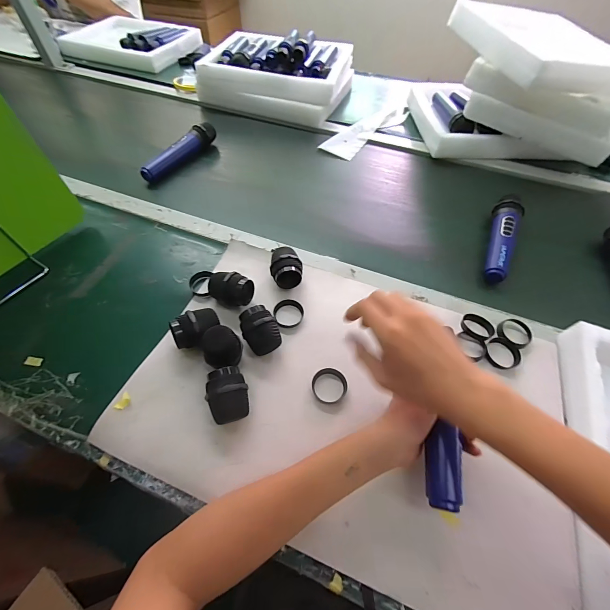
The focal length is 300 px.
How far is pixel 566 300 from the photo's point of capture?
2.009 ft

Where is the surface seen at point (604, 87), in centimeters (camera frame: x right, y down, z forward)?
(55.3, -40.2, 56.7)

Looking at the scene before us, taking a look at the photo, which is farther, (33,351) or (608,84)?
(608,84)

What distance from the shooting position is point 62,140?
2.784ft

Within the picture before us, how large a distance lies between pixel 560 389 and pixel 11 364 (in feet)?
2.335

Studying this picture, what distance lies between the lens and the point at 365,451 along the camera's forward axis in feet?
0.938

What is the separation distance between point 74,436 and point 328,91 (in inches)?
32.39

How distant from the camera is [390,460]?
29.6 cm

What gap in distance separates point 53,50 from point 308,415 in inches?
51.50

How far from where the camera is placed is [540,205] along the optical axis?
2.281 ft

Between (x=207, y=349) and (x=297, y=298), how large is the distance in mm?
156

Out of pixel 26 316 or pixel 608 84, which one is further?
pixel 608 84

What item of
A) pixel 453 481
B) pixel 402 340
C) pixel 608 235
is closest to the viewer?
pixel 402 340

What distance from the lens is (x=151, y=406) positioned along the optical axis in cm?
36.2

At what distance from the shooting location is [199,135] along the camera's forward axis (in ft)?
2.157

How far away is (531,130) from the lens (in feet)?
2.079

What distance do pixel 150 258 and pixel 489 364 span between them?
1.753 feet

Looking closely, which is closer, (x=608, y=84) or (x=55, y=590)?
(x=55, y=590)

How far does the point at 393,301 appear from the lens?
0.962 feet

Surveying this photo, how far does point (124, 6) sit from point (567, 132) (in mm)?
1550

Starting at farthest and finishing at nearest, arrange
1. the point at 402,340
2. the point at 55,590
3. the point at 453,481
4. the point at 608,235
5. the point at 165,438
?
1. the point at 608,235
2. the point at 55,590
3. the point at 165,438
4. the point at 453,481
5. the point at 402,340

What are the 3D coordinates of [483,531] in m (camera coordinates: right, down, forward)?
(0.181, 0.230, 0.313)

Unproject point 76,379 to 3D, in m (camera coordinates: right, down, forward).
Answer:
(-0.295, 0.095, 0.387)
